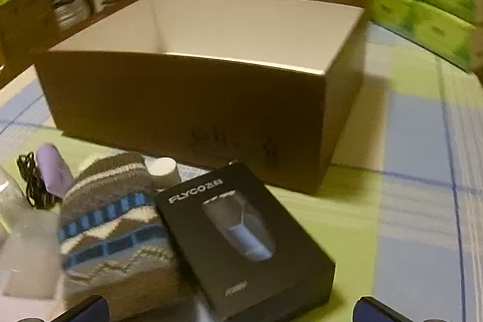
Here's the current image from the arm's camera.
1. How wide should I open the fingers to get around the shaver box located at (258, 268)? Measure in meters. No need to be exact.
0.08
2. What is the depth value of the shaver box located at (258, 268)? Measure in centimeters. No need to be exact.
23
